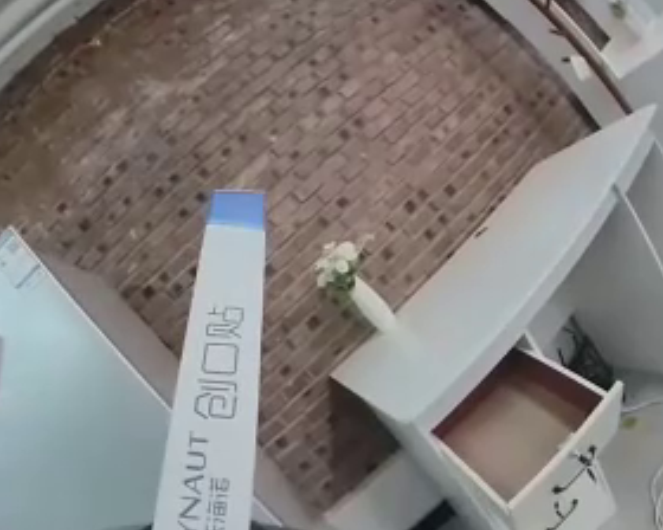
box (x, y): (x=214, y=398)
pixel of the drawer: (x=526, y=431)
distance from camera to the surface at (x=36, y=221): 1030 millimetres
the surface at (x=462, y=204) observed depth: 1429 millimetres
